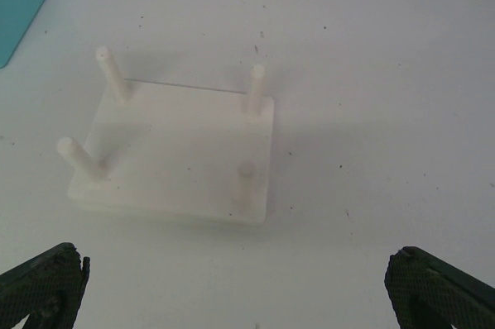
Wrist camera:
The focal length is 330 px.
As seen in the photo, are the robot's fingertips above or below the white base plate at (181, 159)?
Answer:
below
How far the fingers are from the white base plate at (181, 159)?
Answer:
0.195 metres
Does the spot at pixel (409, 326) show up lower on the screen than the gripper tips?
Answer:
yes
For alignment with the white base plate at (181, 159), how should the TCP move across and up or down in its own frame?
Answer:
left by 0.044 metres, down by 0.060 metres
